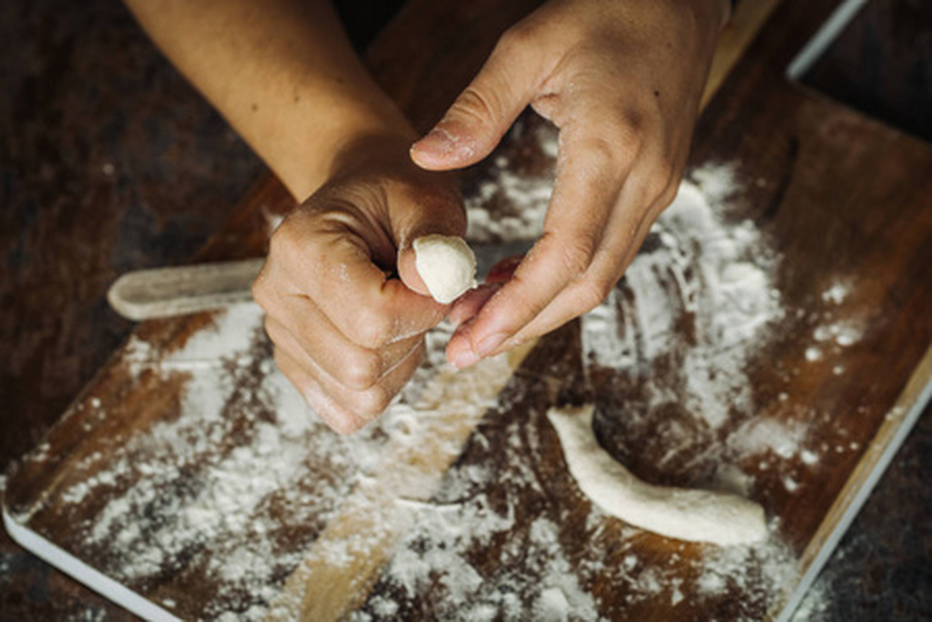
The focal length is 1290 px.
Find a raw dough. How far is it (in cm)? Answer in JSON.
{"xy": [651, 498], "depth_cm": 52.1}
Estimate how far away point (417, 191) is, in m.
0.466
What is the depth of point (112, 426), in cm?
55.5
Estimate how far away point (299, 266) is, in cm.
44.9
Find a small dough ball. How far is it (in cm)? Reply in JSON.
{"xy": [446, 266], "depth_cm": 42.3}
